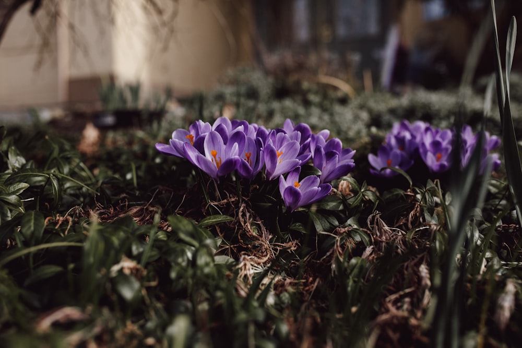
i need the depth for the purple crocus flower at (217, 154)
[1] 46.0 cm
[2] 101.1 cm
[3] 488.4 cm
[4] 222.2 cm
[1]
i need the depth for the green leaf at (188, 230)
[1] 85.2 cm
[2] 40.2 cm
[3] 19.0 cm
[2]
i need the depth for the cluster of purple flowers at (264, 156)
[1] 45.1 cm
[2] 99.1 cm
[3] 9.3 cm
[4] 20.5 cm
[1]
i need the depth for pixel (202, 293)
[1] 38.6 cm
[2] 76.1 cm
[1]
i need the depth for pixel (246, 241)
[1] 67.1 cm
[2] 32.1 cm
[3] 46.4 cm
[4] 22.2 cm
[3]
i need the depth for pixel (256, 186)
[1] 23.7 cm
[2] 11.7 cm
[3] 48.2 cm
[3]
